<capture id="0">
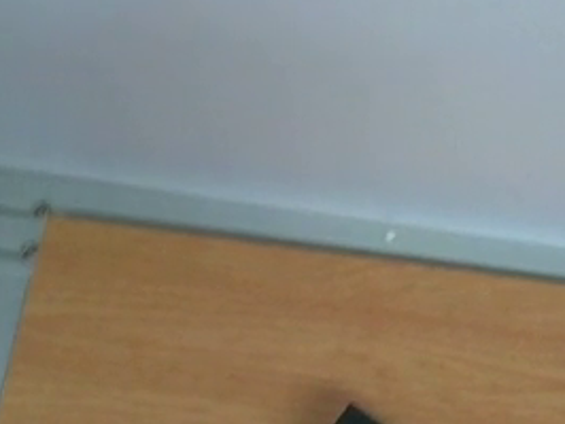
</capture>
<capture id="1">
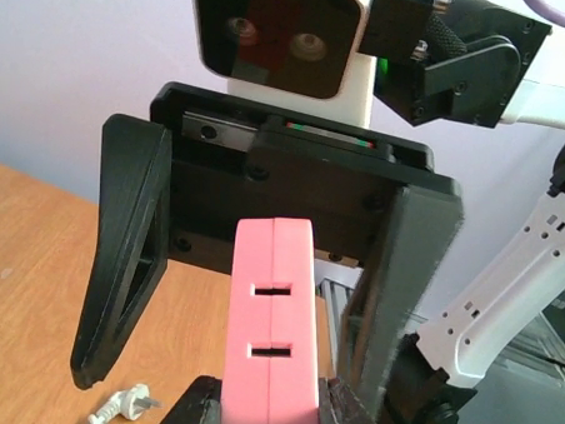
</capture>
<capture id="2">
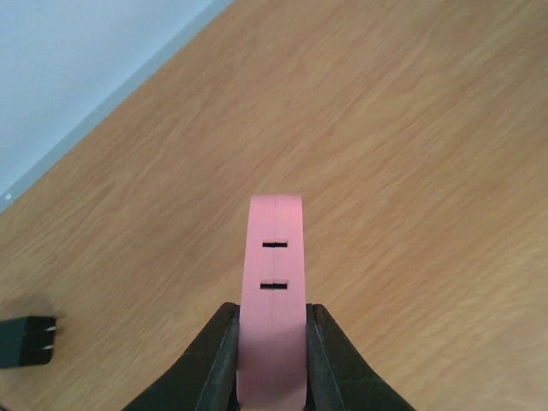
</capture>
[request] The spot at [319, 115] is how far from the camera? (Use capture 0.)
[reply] about 447 mm
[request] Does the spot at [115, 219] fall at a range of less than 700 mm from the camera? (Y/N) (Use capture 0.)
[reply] Y
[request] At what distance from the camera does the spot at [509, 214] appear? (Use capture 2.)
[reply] about 200 mm
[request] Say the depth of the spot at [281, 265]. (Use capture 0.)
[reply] about 476 mm
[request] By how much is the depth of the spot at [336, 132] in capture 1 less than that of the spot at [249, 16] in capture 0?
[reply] 229 mm
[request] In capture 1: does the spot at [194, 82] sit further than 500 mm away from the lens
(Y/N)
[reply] Y
